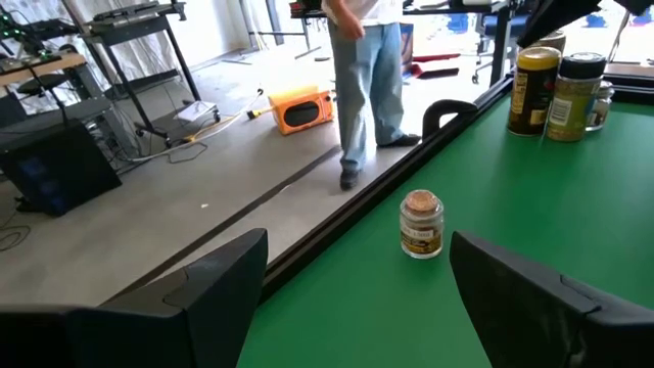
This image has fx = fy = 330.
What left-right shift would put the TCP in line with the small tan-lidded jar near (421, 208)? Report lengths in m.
right 0.071 m

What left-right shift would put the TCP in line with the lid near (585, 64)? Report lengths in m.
right 0.290 m

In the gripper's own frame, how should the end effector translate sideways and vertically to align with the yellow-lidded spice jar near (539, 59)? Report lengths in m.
right 0.259 m, up 0.066 m

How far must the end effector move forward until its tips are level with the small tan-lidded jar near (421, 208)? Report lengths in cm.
approx. 17.7 cm

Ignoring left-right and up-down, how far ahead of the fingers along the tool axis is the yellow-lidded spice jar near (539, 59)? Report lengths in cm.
approx. 36.1 cm

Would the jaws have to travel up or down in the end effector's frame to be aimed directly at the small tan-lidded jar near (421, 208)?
down

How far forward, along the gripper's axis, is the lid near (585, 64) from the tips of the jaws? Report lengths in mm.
approx. 318 mm

